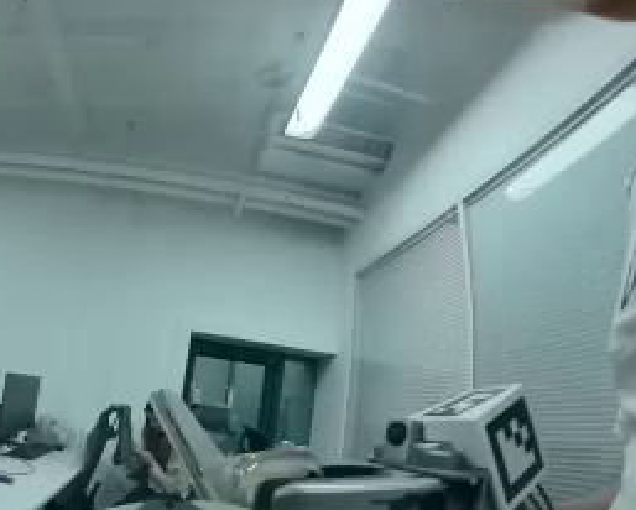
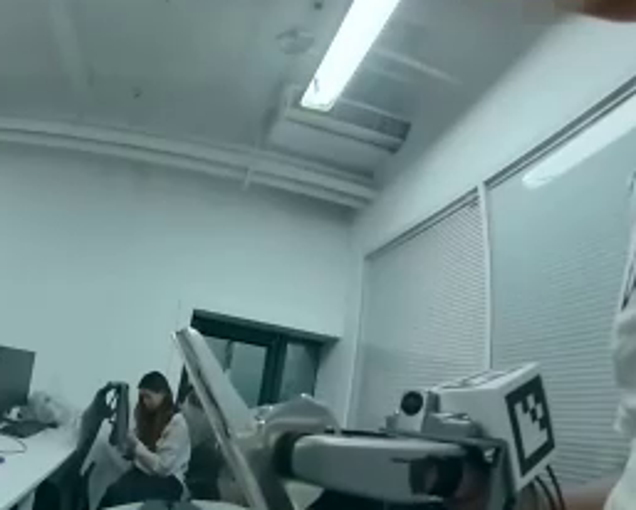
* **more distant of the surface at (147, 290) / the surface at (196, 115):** the surface at (196, 115)
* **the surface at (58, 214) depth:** 2.48 m
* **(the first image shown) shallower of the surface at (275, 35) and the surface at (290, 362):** the surface at (275, 35)
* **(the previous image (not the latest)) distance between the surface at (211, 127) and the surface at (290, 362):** 2.19 m
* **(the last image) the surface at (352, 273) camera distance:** 3.23 m
